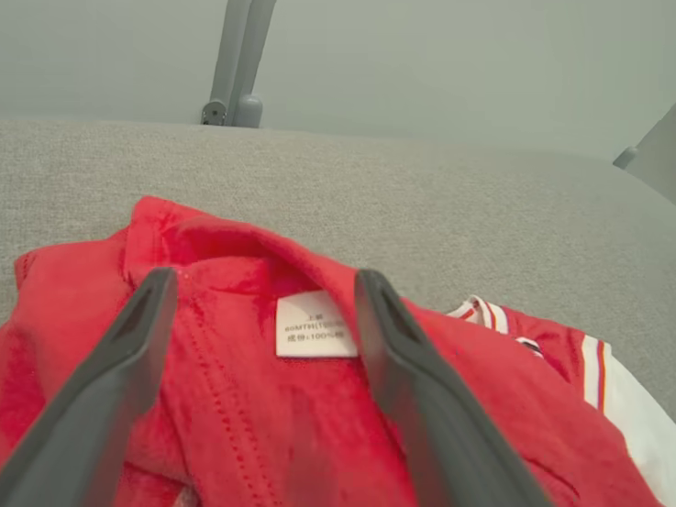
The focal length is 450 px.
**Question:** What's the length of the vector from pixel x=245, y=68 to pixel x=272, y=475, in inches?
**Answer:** 24.4

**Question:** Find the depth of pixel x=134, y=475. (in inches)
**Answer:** 4.4

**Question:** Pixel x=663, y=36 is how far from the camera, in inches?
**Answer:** 36.0

